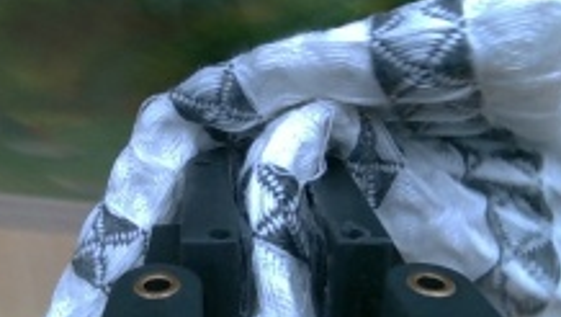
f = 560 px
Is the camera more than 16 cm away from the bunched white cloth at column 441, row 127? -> No
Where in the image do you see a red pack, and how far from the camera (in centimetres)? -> I don't see a red pack.
